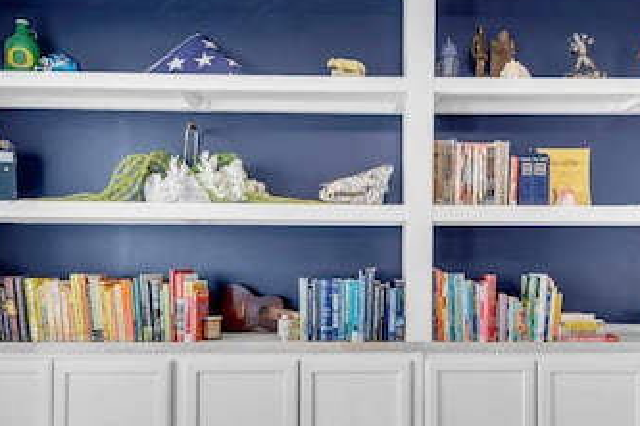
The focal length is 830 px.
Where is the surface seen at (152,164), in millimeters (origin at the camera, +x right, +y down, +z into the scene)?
(-669, -193, 3428)

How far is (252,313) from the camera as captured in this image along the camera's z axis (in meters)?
3.57

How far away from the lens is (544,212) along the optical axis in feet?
10.6

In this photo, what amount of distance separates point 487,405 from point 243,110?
1.63m

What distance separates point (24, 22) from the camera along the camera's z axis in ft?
11.7

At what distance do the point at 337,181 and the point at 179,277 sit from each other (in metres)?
0.77

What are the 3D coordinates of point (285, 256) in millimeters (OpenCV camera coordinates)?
(-148, 191, 3643)

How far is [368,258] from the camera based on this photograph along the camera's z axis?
3644 mm

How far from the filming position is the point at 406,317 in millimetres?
3235

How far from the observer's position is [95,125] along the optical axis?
3.70 metres

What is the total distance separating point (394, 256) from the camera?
3647 mm

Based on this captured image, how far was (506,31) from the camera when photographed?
359 cm

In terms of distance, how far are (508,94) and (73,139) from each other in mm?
1861

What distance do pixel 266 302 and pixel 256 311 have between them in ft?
0.19

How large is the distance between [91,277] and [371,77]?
136cm

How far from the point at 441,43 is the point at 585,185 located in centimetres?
88

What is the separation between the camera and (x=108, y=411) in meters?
3.20

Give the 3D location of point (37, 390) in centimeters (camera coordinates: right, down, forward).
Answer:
(-107, 68, 321)
